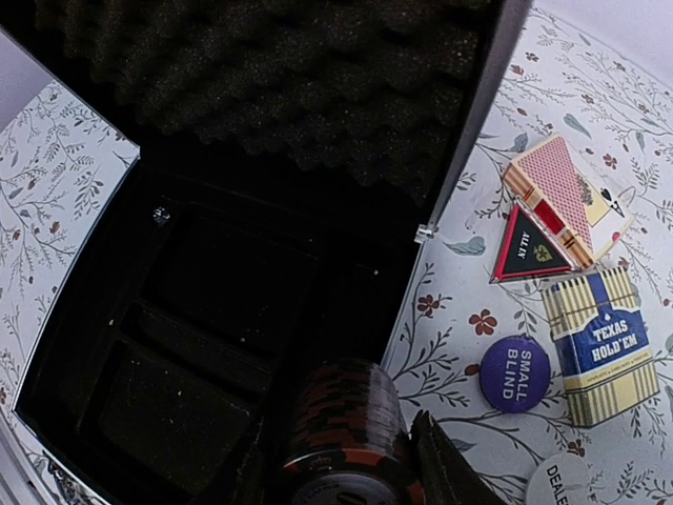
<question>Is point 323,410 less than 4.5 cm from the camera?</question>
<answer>no</answer>
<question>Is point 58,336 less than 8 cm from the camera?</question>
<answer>no</answer>
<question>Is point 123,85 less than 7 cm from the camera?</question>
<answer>no</answer>
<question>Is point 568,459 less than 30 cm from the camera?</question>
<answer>yes</answer>
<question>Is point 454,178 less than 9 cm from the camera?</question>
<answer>no</answer>
